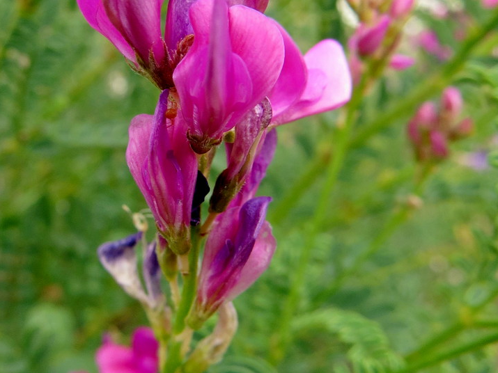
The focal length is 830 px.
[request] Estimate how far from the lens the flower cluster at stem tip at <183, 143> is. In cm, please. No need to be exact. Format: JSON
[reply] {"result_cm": 7}
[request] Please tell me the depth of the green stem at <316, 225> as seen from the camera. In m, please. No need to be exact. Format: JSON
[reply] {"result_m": 0.11}
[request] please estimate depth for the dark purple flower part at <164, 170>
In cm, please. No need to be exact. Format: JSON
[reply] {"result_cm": 7}
